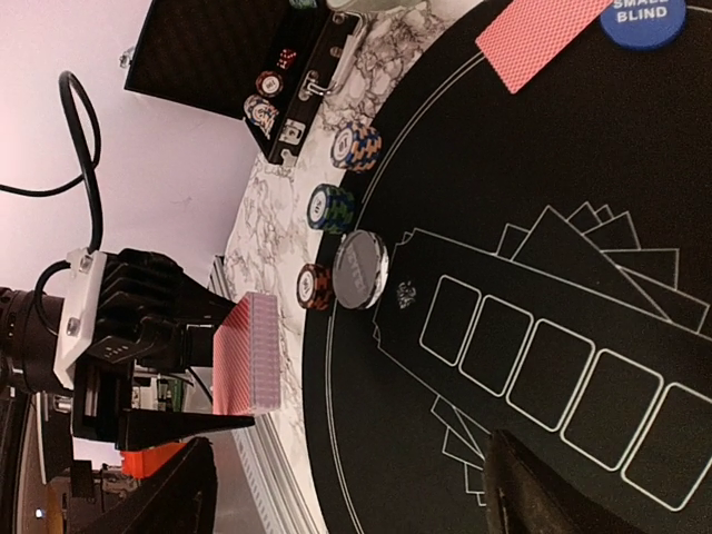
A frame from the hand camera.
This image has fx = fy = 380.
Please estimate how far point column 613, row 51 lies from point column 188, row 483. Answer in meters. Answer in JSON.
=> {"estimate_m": 0.24}
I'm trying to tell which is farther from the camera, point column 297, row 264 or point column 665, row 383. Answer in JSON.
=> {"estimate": "point column 297, row 264"}
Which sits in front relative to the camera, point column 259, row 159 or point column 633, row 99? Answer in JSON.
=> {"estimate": "point column 633, row 99"}
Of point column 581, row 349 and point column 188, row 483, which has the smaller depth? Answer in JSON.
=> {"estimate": "point column 188, row 483"}
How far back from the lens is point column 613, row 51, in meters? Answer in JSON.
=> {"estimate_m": 0.14}
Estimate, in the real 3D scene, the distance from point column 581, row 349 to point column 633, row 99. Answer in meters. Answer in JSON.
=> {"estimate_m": 0.12}
